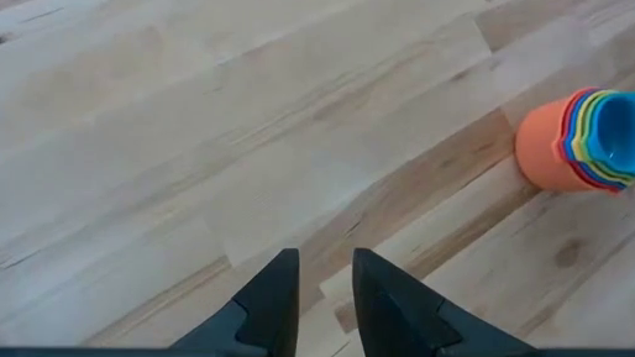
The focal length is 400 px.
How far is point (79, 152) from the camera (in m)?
0.264
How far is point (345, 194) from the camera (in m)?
0.314
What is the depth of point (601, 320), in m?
0.374
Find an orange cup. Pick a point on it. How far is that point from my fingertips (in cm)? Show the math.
Where the fingertips would meet: at (331, 268), depth ≈ 11.0 cm
Orange cup: at (547, 171), depth ≈ 33.0 cm
Forward = object depth - fingertip depth = 33.0 - 11.0 = 22.0 cm
Right of the fingertips ≈ 20.1 cm
Down from the fingertips ≈ -4.2 cm
Total distance = sqrt(forward^2 + right^2 + down^2) = sqrt(22.0^2 + 20.1^2 + (-4.2)^2) = 30.1 cm
